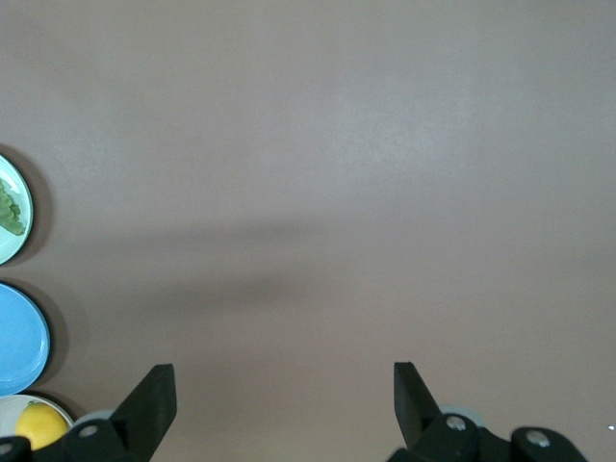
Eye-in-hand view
The lemon at pixel [41, 423] appears at a camera distance of 58.0 cm.
Along the camera's viewing axis, the spot at [107, 121] is 56.0 cm out.
In this image, the depth of the spot at [539, 40] is roughly 52.3 cm.
In this image, the depth of the spot at [27, 49] is roughly 55.0 cm.
The range from the camera to the spot at [581, 379] is 58.8 cm.
